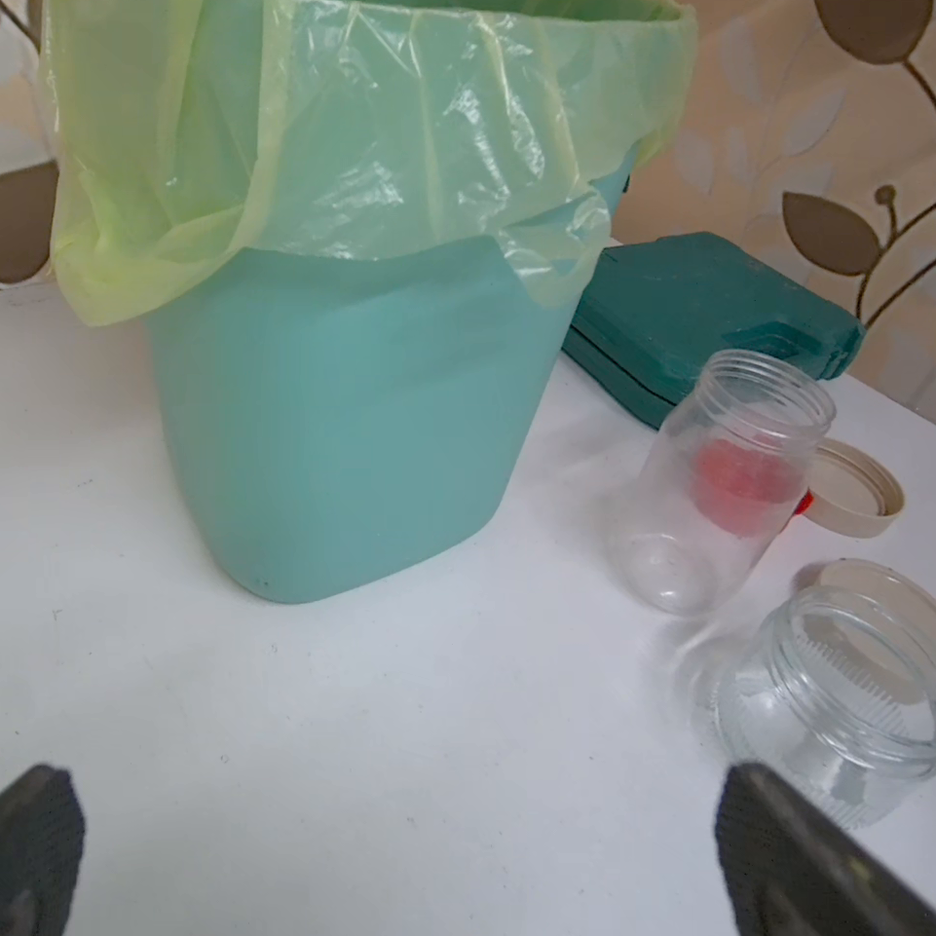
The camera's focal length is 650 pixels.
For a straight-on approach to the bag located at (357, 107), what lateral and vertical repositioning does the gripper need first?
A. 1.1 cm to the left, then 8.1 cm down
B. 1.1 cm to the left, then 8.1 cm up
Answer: B. 1.1 cm to the left, then 8.1 cm up
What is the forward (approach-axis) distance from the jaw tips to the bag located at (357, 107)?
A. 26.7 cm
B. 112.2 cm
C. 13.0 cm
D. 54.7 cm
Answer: C. 13.0 cm
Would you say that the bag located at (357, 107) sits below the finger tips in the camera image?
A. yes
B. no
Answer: B. no
